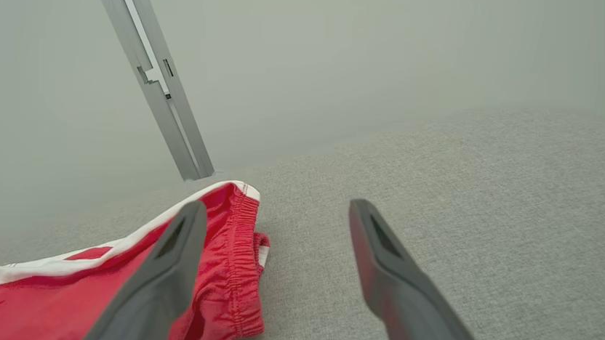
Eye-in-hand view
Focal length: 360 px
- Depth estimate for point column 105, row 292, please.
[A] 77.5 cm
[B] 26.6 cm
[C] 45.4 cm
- [B]
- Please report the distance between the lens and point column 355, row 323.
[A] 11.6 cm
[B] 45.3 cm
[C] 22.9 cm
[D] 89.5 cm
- [C]
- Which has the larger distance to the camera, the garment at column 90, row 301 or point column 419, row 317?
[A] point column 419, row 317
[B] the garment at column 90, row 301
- [B]
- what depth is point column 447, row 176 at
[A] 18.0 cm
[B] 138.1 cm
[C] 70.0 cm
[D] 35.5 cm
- [D]
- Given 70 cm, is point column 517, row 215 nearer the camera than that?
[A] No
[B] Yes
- [B]
